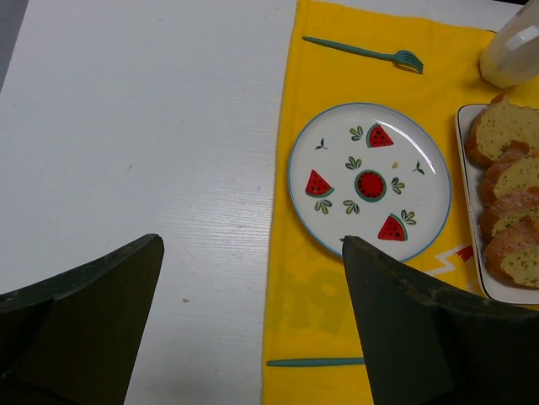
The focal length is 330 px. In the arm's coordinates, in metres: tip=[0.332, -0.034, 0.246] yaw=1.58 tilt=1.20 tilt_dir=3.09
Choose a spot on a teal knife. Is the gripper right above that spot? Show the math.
Teal knife: pixel (316, 362)
Where the gripper would land: (230, 283)
Gap right in the picture ≈ 0.095 m
Gap up in the picture ≈ -0.083 m
Picture right, in the arm's axes = (cos(yaw), sin(yaw)) = (cos(1.58), sin(1.58)) = (-0.009, 1.000)
Picture up, in the arm's axes = (-sin(yaw), cos(yaw)) = (-1.000, -0.009)
Move = gap right * picture right + gap up * picture up = 0.095 * (-0.009, 1.000) + (-0.083) * (-1.000, -0.009) = (0.082, 0.096) m
Goal = tip + move = (0.332, -0.034) + (0.082, 0.096) = (0.414, 0.062) m
Distance to move = sqrt(0.082^2 + 0.096^2) = 0.126 m
Lined up (within 0.02 m)? 0.126 >= 0.02, so no
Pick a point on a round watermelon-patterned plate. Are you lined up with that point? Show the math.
Round watermelon-patterned plate: pixel (370, 180)
Where the gripper would land: (230, 283)
Gap right in the picture ≈ 0.168 m
Gap up in the picture ≈ 0.123 m
Picture right, in the arm's axes = (cos(yaw), sin(yaw)) = (cos(1.58), sin(1.58)) = (-0.009, 1.000)
Picture up, in the arm's axes = (-sin(yaw), cos(yaw)) = (-1.000, -0.009)
Move = gap right * picture right + gap up * picture up = 0.168 * (-0.009, 1.000) + 0.123 * (-1.000, -0.009) = (-0.125, 0.167) m
Goal = tip + move = (0.332, -0.034) + (-0.125, 0.167) = (0.207, 0.133) m
Distance to move = sqrt((-0.125)^2 + 0.167^2) = 0.209 m
Lined up (within 0.02 m)? 0.209 >= 0.02, so no
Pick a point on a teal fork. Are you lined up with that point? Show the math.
Teal fork: pixel (362, 50)
Where the gripper would land: (230, 283)
Gap right in the picture ≈ 0.174 m
Gap up in the picture ≈ 0.318 m
Picture right, in the arm's axes = (cos(yaw), sin(yaw)) = (cos(1.58), sin(1.58)) = (-0.009, 1.000)
Picture up, in the arm's axes = (-sin(yaw), cos(yaw)) = (-1.000, -0.009)
Move = gap right * picture right + gap up * picture up = 0.174 * (-0.009, 1.000) + 0.318 * (-1.000, -0.009) = (-0.320, 0.171) m
Goal = tip + move = (0.332, -0.034) + (-0.320, 0.171) = (0.012, 0.137) m
Distance to move = sqrt((-0.320)^2 + 0.171^2) = 0.363 m
Lined up (within 0.02 m)? 0.363 >= 0.02, so no
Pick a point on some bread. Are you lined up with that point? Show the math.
Bread: pixel (514, 212)
Where the gripper would land: (230, 283)
Gap right in the picture ≈ 0.313 m
Gap up in the picture ≈ 0.075 m
Picture right, in the arm's axes = (cos(yaw), sin(yaw)) = (cos(1.58), sin(1.58)) = (-0.009, 1.000)
Picture up, in the arm's axes = (-sin(yaw), cos(yaw)) = (-1.000, -0.009)
Move = gap right * picture right + gap up * picture up = 0.313 * (-0.009, 1.000) + 0.075 * (-1.000, -0.009) = (-0.078, 0.312) m
Goal = tip + move = (0.332, -0.034) + (-0.078, 0.312) = (0.254, 0.278) m
Distance to move = sqrt((-0.078)^2 + 0.312^2) = 0.322 m
Lined up (within 0.02 m)? 0.322 >= 0.02, so no
